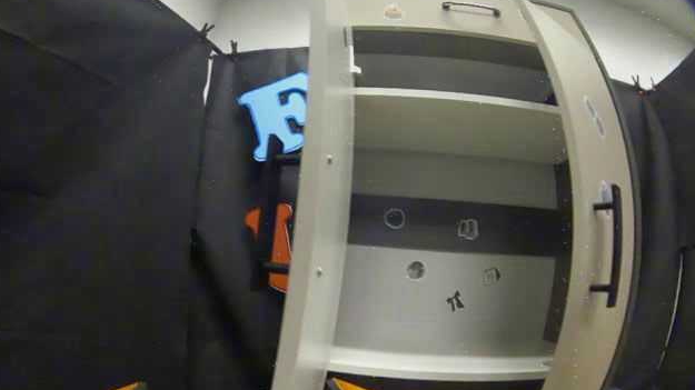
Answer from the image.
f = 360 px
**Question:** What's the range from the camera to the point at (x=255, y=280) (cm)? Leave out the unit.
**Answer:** 92.6

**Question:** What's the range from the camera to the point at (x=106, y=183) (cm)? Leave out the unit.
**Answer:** 68.2

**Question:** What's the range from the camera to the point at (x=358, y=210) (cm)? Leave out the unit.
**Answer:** 72.2

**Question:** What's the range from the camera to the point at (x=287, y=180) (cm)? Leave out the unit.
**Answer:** 98.8

